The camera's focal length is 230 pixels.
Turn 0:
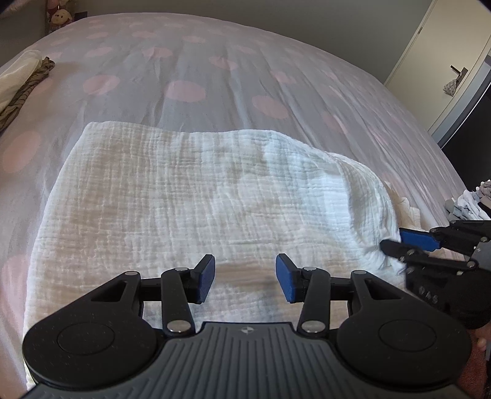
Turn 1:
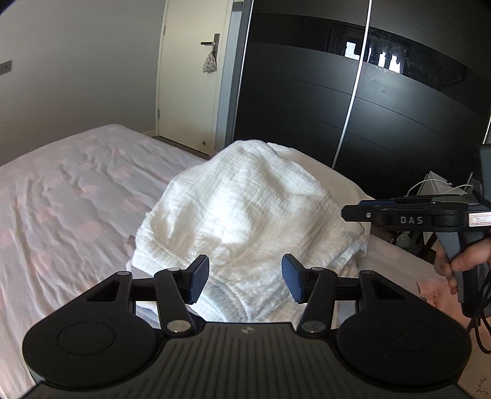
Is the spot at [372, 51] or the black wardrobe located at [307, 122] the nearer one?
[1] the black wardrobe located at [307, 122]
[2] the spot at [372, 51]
[2]
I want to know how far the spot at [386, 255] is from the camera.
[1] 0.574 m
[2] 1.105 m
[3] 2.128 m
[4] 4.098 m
[1]
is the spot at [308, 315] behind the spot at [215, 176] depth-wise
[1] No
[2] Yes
[1]
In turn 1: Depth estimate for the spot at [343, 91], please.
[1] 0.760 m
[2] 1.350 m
[2]
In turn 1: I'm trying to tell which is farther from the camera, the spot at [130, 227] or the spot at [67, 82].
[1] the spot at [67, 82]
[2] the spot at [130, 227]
[1]
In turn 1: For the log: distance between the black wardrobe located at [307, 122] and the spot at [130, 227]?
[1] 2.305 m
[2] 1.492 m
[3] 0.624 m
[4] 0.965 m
[2]
